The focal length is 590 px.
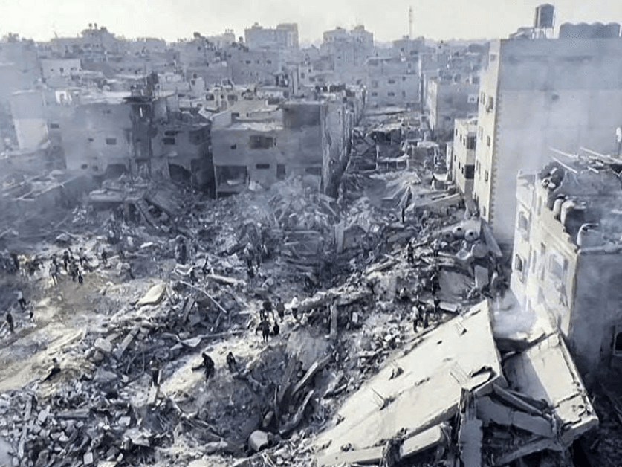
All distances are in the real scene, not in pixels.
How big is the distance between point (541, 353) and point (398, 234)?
612 inches

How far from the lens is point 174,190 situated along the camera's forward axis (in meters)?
42.9

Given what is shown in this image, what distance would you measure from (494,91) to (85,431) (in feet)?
81.1

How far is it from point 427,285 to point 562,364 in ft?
31.6

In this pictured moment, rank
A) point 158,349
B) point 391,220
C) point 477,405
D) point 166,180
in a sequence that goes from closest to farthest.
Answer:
point 477,405 → point 158,349 → point 391,220 → point 166,180

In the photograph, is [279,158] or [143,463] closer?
[143,463]

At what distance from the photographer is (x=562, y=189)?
21.5 metres

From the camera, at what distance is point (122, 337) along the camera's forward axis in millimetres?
23594

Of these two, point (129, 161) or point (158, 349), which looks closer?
point (158, 349)

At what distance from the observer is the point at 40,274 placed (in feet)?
103

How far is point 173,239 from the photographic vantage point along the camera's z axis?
3643 cm

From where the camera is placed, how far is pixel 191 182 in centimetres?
4483

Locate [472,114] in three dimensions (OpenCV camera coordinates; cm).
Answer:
(1445, -1070, 5335)

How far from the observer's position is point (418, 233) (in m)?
33.3

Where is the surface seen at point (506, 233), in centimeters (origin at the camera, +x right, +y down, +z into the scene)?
(1046, 2, 3191)

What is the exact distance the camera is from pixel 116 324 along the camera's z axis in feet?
80.2

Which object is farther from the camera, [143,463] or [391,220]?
[391,220]

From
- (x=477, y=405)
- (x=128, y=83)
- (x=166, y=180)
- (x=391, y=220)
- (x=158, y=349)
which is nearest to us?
(x=477, y=405)

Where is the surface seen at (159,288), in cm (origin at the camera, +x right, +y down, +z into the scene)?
(-723, 260, 2799)

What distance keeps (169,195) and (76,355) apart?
2054cm

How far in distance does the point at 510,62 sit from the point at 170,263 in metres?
20.7

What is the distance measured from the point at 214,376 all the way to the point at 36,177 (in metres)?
31.6

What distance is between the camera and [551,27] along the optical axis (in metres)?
35.5
